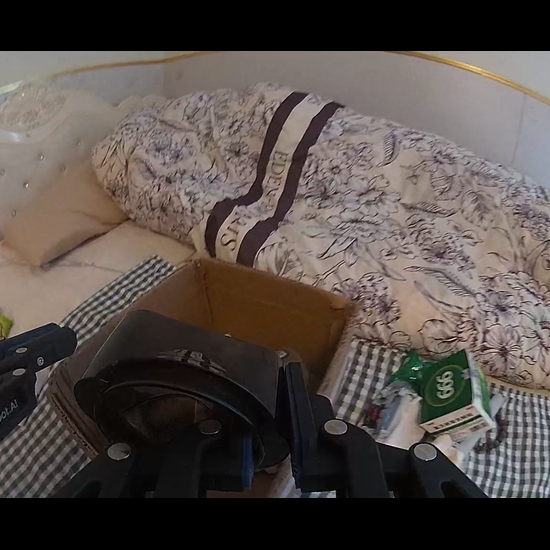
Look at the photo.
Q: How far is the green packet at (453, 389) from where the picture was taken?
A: Close to 11.4 inches.
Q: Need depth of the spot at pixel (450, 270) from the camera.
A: 18.1 inches or so.
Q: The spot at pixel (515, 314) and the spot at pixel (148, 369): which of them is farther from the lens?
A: The spot at pixel (515, 314), it's more distant.
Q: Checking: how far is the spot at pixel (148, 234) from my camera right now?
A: 29.2 inches from the camera.
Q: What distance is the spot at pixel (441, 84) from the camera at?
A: It's roughly 31.4 inches from the lens.
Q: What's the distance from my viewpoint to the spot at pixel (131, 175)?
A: Roughly 27.1 inches.
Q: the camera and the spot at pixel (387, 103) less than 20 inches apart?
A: No.
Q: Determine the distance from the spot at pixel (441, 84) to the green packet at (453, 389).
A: roughly 42.3 inches
